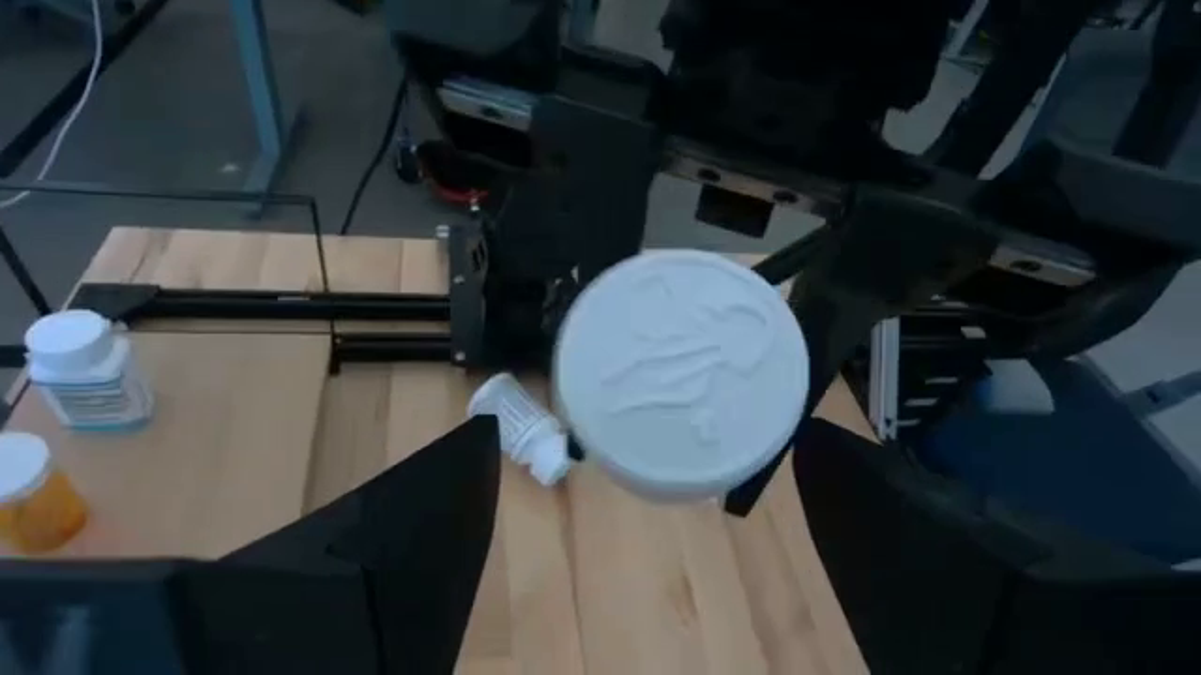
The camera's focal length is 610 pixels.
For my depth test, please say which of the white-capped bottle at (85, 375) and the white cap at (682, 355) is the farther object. the white-capped bottle
